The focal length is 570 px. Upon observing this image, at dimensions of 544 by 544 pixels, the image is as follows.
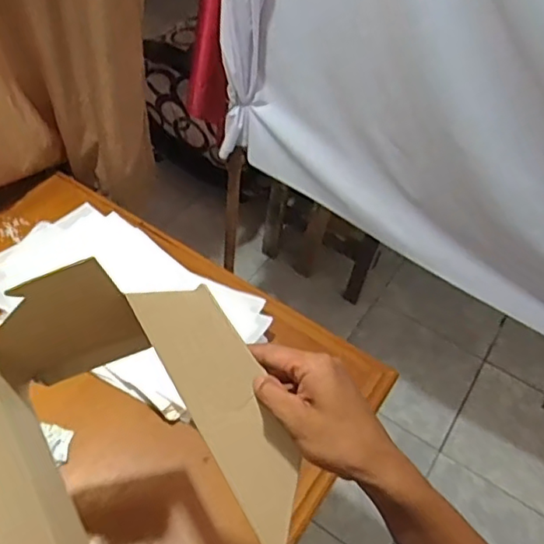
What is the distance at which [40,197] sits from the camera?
44.12 inches

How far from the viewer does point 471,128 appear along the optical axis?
0.996 m

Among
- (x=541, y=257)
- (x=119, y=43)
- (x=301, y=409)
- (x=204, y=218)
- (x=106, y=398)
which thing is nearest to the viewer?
(x=301, y=409)

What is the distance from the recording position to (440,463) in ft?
5.294

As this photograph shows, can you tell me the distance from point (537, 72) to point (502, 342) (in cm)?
123.9

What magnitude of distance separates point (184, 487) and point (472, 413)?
49.18 inches

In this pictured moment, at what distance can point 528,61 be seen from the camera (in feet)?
2.907

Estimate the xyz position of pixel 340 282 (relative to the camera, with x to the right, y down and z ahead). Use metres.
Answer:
(0.229, 0.038, 1.986)

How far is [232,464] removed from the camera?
449mm

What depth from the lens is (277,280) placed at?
6.843 feet

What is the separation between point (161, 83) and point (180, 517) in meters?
1.625

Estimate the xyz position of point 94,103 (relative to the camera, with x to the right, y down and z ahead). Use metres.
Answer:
(-0.322, -0.304, 1.022)

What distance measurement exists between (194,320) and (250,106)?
84.0 centimetres

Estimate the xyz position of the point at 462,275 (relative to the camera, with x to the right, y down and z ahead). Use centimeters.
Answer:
(38.0, 0.7, 119.2)

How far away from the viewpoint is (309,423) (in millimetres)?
392

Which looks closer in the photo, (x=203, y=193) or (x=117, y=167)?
(x=117, y=167)

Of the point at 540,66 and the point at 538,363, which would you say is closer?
the point at 540,66

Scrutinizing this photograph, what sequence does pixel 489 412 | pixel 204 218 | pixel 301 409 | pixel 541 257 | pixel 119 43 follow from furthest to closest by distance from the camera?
pixel 204 218
pixel 489 412
pixel 541 257
pixel 119 43
pixel 301 409

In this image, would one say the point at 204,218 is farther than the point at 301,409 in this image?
Yes

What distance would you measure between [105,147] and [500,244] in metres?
0.769

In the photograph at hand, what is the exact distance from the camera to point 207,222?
211.3 cm

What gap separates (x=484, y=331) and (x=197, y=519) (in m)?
1.455

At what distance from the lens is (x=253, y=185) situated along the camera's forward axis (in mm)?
2104
